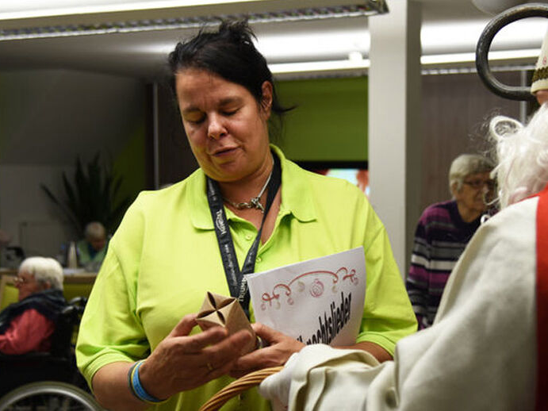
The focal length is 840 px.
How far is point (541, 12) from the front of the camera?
1133 millimetres

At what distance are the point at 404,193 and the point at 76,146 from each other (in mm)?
6574

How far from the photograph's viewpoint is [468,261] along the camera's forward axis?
87 centimetres

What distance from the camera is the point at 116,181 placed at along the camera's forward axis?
442 inches

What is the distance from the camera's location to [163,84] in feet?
5.91

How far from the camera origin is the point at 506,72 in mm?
9064

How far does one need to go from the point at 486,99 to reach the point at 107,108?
4.65m

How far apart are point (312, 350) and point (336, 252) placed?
0.47m

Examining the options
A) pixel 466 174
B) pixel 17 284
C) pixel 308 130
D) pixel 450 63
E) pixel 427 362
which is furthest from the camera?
pixel 308 130

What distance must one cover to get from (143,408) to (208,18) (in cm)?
341

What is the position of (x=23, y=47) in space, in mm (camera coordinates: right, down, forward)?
(-2227, -1416, 7834)

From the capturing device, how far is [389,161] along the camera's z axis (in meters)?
5.04

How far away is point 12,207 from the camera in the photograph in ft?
32.9

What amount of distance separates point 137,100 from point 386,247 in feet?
32.3

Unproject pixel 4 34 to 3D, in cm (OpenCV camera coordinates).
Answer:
(-161, -103, 528)

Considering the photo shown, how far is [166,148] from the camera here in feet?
36.5

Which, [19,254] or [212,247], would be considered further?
[19,254]

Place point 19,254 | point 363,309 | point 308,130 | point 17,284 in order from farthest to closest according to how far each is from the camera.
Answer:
point 308,130 → point 19,254 → point 17,284 → point 363,309

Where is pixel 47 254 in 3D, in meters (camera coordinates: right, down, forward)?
(-2.70, 0.59, 10.48)

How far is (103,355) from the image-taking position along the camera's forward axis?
1503 mm

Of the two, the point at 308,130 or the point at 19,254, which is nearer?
the point at 19,254

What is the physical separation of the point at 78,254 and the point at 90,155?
10.1 feet

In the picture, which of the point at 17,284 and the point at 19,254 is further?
the point at 19,254
